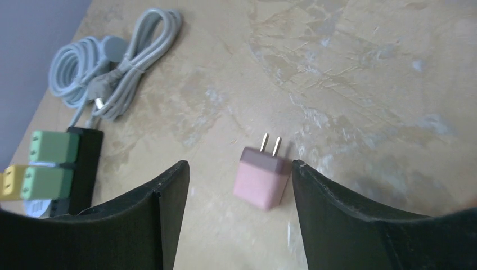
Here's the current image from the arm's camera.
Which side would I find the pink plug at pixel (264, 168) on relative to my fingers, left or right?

right

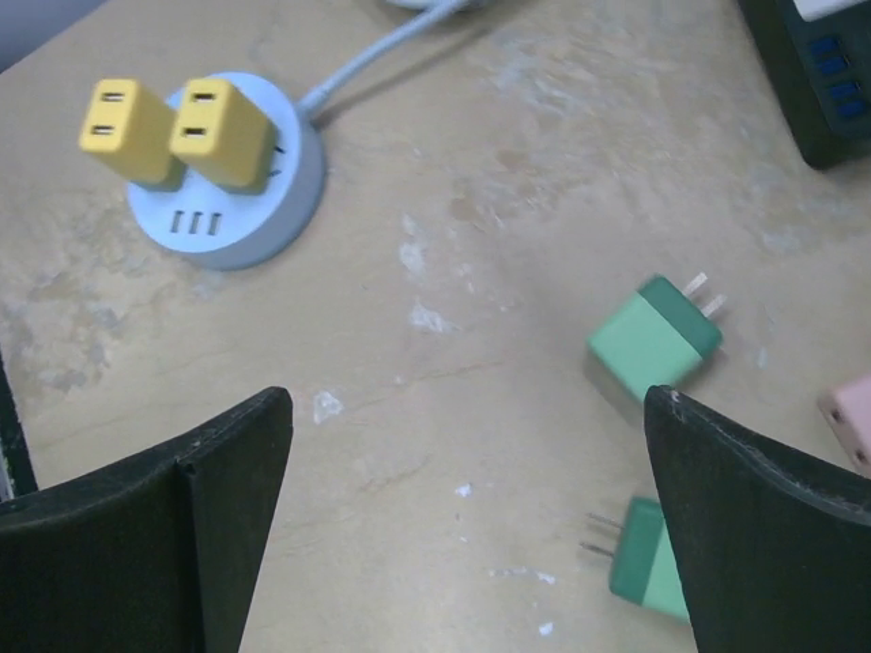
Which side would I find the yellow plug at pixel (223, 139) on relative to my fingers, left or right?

left

